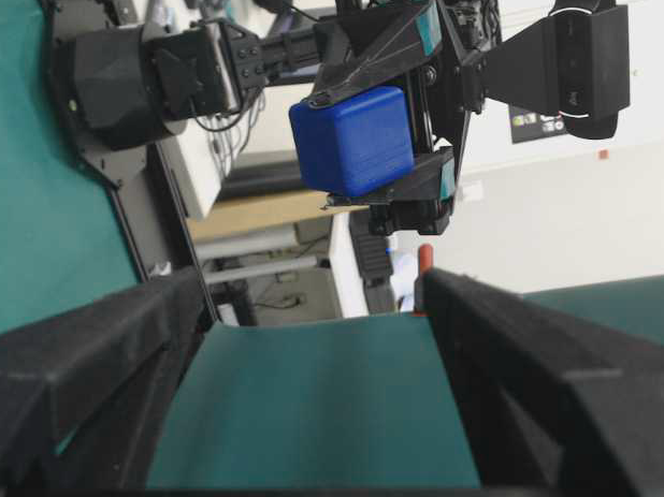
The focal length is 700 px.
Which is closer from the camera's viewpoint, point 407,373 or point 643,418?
point 643,418

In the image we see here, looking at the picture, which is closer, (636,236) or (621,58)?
(621,58)

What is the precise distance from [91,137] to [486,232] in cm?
210.6

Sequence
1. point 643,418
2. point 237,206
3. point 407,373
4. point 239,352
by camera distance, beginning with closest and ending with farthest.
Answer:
point 643,418
point 407,373
point 239,352
point 237,206

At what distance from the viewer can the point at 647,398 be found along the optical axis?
82mm

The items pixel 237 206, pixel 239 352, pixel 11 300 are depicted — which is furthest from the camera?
pixel 237 206

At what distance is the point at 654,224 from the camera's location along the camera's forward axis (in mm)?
2608

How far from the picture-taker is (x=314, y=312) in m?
2.58

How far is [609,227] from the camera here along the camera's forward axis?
2.61m

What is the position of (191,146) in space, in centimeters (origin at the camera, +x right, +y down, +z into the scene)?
(-21.5, -15.6, 107.7)

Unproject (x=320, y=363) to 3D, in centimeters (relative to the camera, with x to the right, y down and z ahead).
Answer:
(-1.4, 13.9, 84.8)

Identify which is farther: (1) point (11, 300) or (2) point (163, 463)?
(2) point (163, 463)

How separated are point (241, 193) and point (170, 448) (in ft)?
4.41

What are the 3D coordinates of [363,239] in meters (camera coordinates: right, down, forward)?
(0.100, -0.027, 2.217)

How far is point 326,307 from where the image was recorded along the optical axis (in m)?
2.58

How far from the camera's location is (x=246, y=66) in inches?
27.78

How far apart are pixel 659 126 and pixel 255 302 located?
5.124ft

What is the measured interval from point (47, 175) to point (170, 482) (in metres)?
0.32

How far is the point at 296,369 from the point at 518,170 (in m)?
1.91

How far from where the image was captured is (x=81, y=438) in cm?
12.1

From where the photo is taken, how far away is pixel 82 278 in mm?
673

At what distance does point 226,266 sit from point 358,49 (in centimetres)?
194.4

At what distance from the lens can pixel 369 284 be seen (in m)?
2.31
